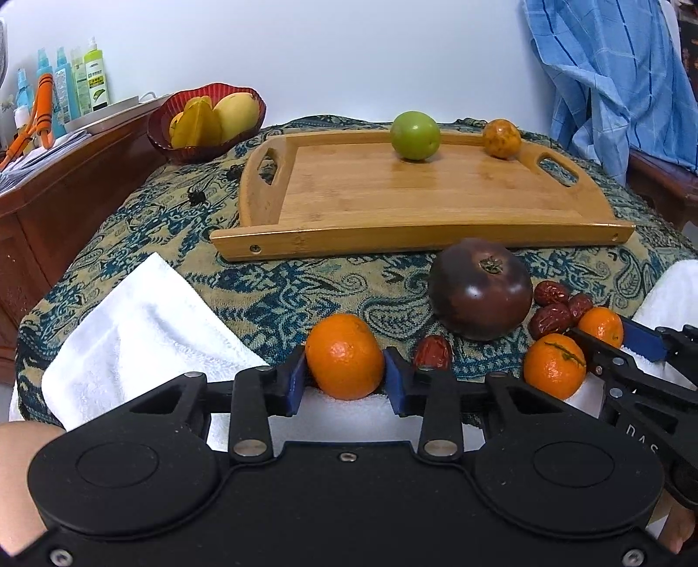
**In physical terms, which is narrower: the mottled orange fruit at column 343, row 351 or the green round fruit at column 415, row 134?
(A) the mottled orange fruit
(B) the green round fruit**
(A) the mottled orange fruit

**left or right: which way must the large dark purple fruit at column 480, row 288 shift to be centred horizontally in the frame?
(A) left
(B) right**
(A) left

**Which direction, right or left, gets the large dark purple fruit at column 480, row 288 over to the wooden tray at column 340, row 193?
(A) right
(B) left**
(B) left

**Is the wooden tray at column 340, row 193 down or up from the mottled orange fruit at column 343, row 351 as it appears in the image?
(A) up
(B) down**
(A) up

**Determine whether the mottled orange fruit at column 343, row 351 is down or up from the green round fruit at column 415, row 134 in the image.
(A) down
(B) up**
(A) down

**The wooden tray at column 340, row 193 is staying where it is; to get the mottled orange fruit at column 343, row 351 there, must it go farther from the camera or closer to it?
(A) farther
(B) closer**
(A) farther

**Can you tell me if the mottled orange fruit at column 343, row 351 is right or left of the large dark purple fruit at column 480, row 288 in this shot?
(A) left
(B) right**
(A) left

